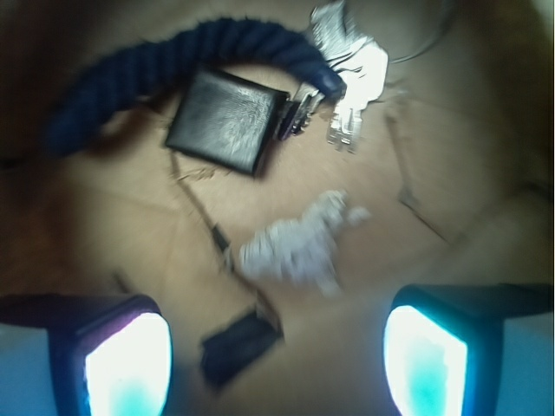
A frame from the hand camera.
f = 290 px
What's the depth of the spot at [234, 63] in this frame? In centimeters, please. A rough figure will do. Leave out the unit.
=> 13
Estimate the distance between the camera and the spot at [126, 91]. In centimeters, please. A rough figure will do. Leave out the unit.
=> 13
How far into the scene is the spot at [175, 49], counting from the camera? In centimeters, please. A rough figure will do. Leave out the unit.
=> 12
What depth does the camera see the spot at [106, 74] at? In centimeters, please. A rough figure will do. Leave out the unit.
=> 12
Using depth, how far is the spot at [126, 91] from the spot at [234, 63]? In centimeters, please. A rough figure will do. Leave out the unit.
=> 5
